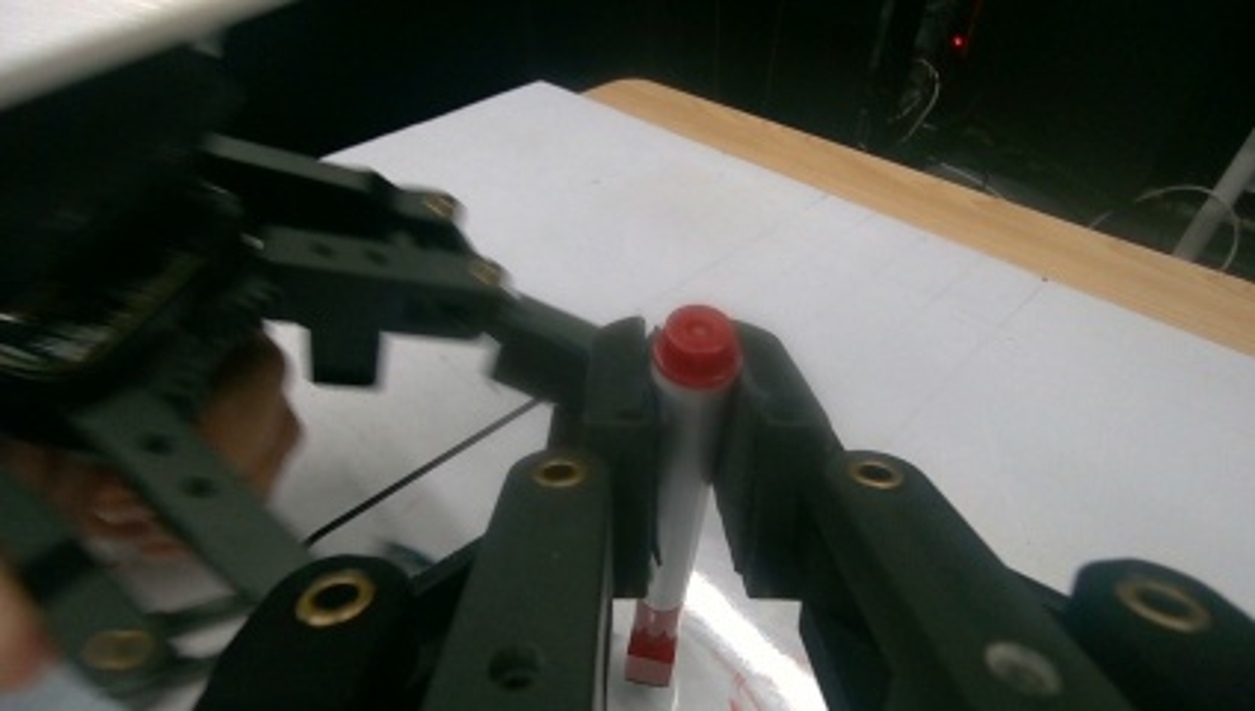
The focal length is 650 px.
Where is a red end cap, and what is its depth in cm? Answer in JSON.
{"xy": [694, 345], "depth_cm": 8.3}
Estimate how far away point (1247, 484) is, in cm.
21.3
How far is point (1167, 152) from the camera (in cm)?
129.5
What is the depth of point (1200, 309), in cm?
30.8
